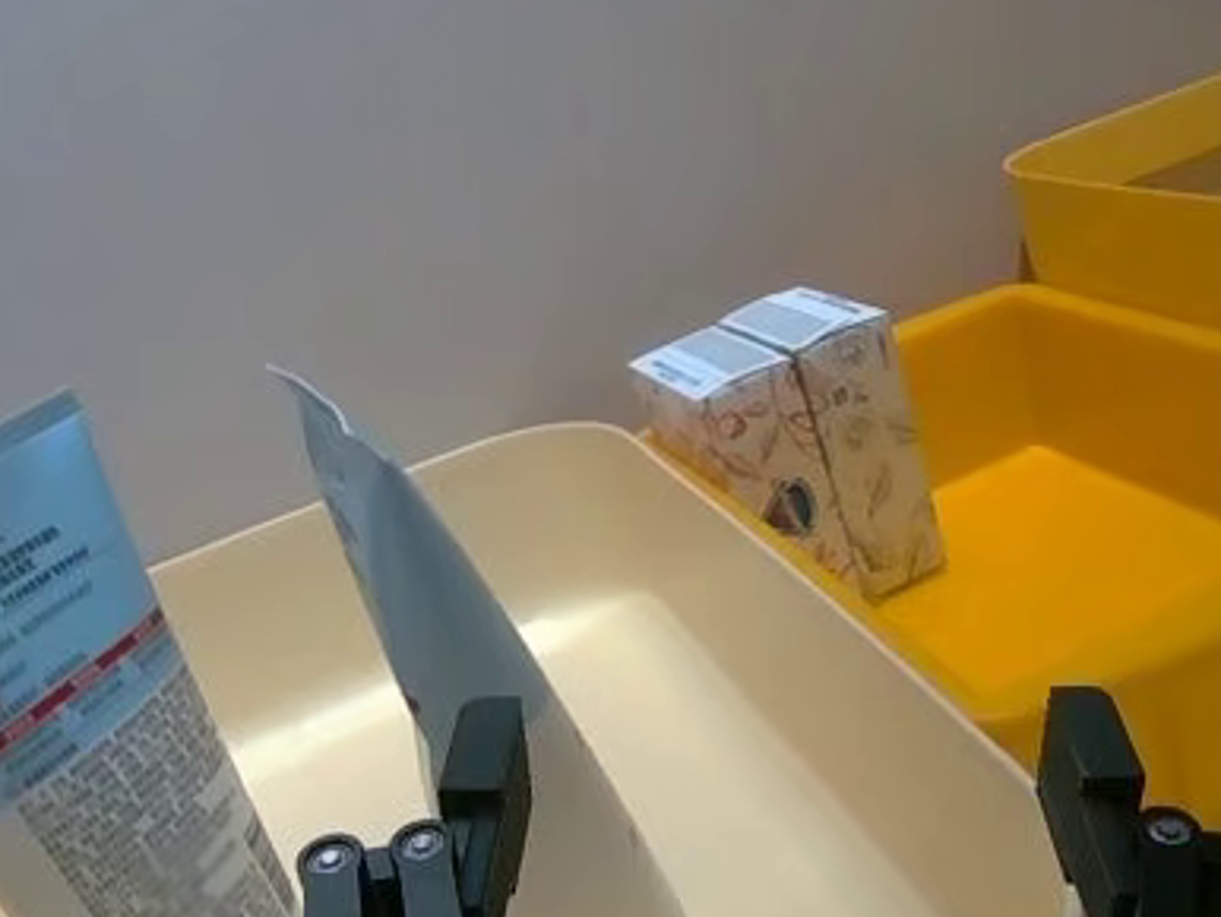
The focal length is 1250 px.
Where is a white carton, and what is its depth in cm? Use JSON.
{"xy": [833, 336], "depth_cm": 40.0}
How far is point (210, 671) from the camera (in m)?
0.454
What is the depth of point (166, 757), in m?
0.275
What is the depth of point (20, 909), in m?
0.256
